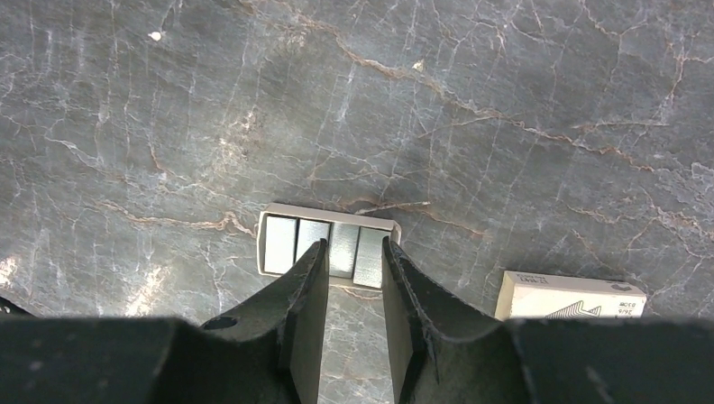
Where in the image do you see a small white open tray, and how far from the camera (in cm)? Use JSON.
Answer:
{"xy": [316, 214], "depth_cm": 16.6}

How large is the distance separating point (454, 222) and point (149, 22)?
150 millimetres

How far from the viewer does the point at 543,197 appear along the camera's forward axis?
16.3 centimetres

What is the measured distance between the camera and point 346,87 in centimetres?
15.7

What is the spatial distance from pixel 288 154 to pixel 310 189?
0.058 ft

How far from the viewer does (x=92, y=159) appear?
0.571 feet

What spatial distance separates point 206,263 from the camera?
18.5 centimetres

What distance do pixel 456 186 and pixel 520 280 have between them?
0.157ft

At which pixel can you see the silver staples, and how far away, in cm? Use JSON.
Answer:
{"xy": [343, 248], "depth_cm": 16.4}

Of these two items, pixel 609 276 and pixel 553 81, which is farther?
pixel 609 276

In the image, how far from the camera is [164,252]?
185 mm

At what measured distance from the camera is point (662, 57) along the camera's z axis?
144mm

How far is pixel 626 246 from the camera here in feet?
0.546

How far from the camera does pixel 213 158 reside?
16.9 centimetres

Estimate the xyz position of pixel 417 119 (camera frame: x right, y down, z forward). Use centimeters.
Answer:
(2.5, -3.3, 15.8)

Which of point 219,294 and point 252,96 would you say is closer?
point 252,96

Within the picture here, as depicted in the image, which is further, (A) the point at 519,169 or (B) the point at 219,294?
(B) the point at 219,294

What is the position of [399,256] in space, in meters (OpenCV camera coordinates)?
(0.013, 0.017, 0.122)

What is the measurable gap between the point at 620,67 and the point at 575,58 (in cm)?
1.7
